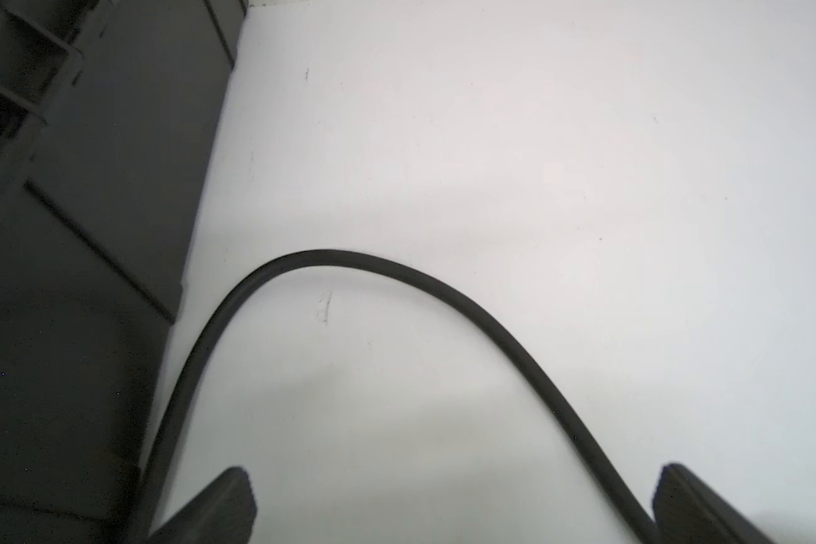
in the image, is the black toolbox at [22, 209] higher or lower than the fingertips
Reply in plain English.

The black toolbox at [22, 209] is higher in the image.

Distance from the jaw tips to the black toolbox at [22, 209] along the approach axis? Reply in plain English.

Looking down the gripper's axis, the fingertips are behind the black toolbox at [22, 209] by 40 mm.

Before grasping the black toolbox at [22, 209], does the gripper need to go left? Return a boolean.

true

